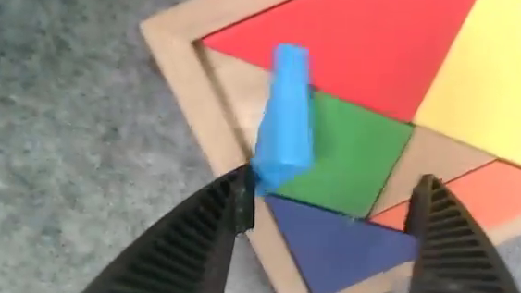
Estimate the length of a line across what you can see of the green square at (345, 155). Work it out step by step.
Physical span: about 3.6 cm
Edges: (325, 207), (364, 108)
Span in the image = sqrt((364 - 325)^2 + (207 - 108)^2) = 106 px
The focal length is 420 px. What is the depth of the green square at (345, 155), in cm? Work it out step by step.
Depth = focal length * physical span / span in the image = 420 * 3.6 / 106 = 14.3 cm
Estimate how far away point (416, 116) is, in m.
0.134
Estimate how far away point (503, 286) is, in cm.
8.3
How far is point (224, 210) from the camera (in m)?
0.106
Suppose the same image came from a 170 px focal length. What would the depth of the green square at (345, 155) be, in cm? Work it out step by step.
Depth = focal length * physical span / span in the image = 170 * 3.6 / 106 = 5.8 cm
